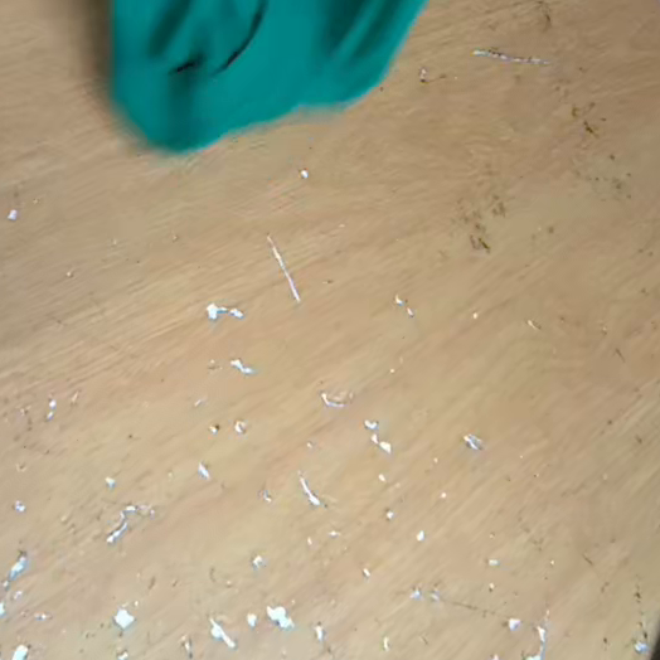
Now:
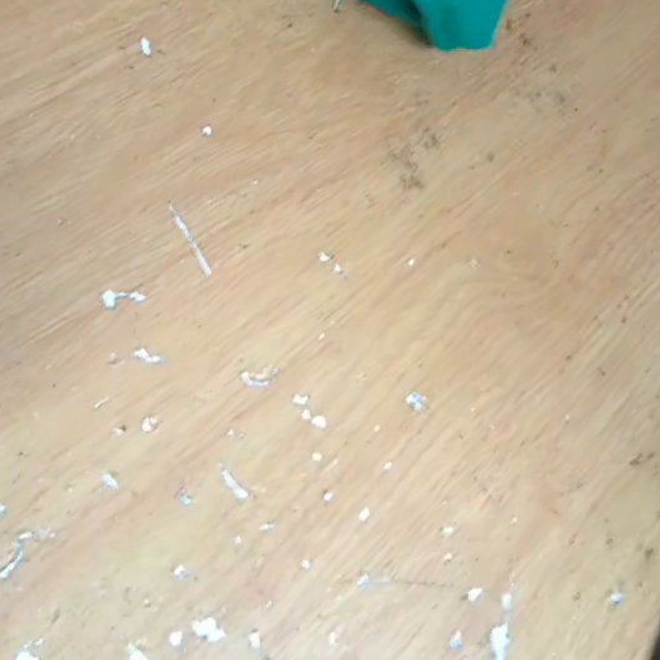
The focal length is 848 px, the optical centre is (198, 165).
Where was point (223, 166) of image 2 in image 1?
[316, 208]
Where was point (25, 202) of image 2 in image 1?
[146, 217]
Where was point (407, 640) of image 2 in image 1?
[451, 655]
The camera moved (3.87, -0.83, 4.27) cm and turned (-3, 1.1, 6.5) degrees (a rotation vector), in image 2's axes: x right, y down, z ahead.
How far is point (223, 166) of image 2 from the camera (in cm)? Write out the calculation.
In image 1: (316, 208)
Lens distortion: small
Corrected for the turn = (316, 208) rotated by (3, -1.1, -6.5) degrees = (301, 151)
Shift in x = 301 - 223 = 78 px
Pixels from centre = 301 - 198 = 103 px
Depth = (focal length * move right - pixels from centre * move ahead) / shift = (848 * 3.87 - 103 * 4.27) / 78 = (3281.76 - 439.81) / 78 = 2841.95 / 78 = 36.4 cm
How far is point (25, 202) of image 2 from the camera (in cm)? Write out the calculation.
In image 1: (146, 217)
Lens distortion: small
Corrected for the turn = (146, 217) rotated by (3, -1.1, -6.5) degrees = (133, 179)
Shift in x = 133 - 25 = 108 px
Pixels from centre = 133 - 198 = -65 px
Depth = (focal length * move right - pixels from centre * move ahead) / shift = (848 * 3.87 - (-65) * 4.27) / 108 = (3281.76 - (-277.55)) / 108 = 3559.31 / 108 = 33.0 cm
